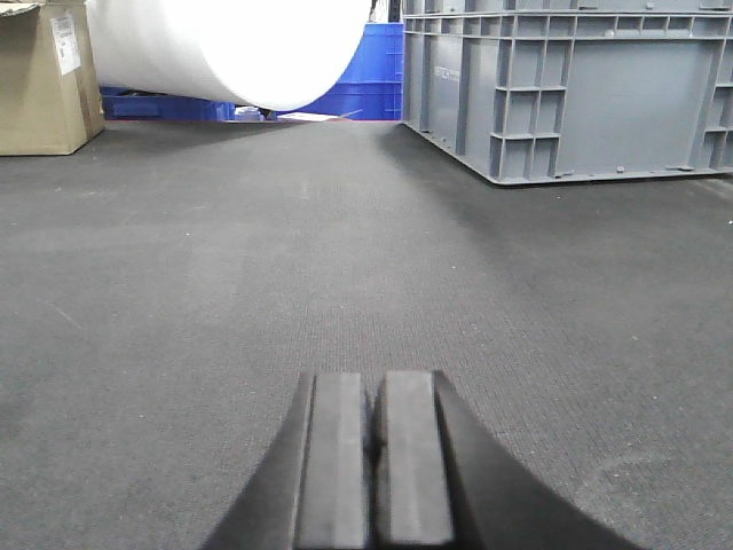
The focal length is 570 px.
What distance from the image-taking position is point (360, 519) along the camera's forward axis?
0.07 m

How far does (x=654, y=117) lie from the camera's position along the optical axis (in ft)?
2.72

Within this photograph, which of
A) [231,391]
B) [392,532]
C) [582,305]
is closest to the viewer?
[392,532]

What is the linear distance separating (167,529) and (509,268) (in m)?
0.40

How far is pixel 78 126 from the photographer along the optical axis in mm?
1065

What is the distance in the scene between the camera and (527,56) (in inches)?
30.14

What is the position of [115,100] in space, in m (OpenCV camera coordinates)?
(-0.604, -0.369, 1.375)

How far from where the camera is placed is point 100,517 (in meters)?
0.28

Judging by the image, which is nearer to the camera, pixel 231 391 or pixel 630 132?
pixel 231 391

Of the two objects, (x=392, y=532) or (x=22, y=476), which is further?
(x=22, y=476)

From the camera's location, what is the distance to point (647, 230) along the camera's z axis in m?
0.68

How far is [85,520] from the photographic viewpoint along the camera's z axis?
0.28 metres

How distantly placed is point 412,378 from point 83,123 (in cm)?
116.4

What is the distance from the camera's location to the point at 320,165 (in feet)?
3.17

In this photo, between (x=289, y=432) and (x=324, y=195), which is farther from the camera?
(x=324, y=195)

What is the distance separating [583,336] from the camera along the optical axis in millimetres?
451

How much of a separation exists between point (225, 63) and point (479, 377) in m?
0.89

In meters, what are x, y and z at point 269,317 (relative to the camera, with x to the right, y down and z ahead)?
(-0.081, 0.053, 0.473)

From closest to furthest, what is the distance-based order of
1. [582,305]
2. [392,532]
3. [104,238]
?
[392,532] → [582,305] → [104,238]

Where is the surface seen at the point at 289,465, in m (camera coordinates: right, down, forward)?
(-0.011, 0.030, 0.081)

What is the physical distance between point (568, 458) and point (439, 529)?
0.941ft

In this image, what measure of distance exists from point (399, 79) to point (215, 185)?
3.119 feet

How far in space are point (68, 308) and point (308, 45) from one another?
922 mm
